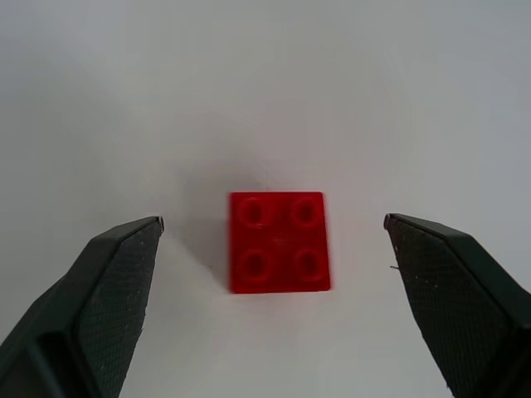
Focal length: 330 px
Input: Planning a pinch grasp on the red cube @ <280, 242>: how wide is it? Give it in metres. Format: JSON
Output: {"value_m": 0.03}
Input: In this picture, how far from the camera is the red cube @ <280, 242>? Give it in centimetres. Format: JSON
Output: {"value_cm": 10}
